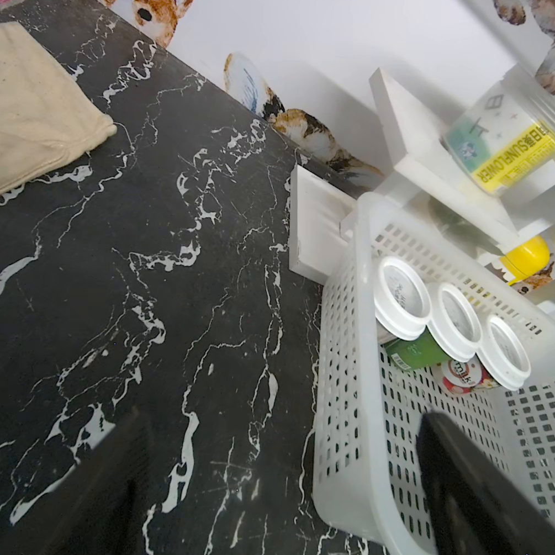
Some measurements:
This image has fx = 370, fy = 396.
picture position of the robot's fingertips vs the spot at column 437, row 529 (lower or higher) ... Higher
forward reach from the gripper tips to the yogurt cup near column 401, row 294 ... 20.8 cm
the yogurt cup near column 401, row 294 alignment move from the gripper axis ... Right by 10.1 cm, down by 11.5 cm
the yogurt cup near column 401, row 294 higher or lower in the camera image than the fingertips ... Higher
